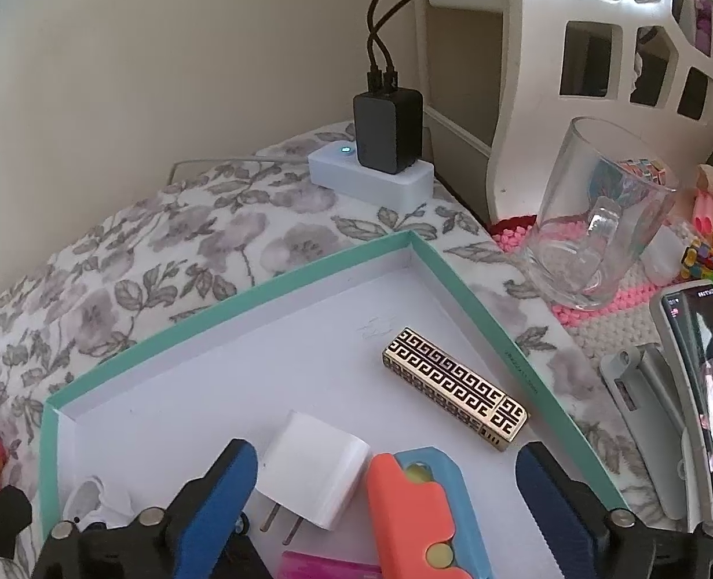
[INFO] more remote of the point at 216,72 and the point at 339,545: The point at 216,72.
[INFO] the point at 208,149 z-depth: 0.42 metres.
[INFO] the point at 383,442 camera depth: 0.16 metres.
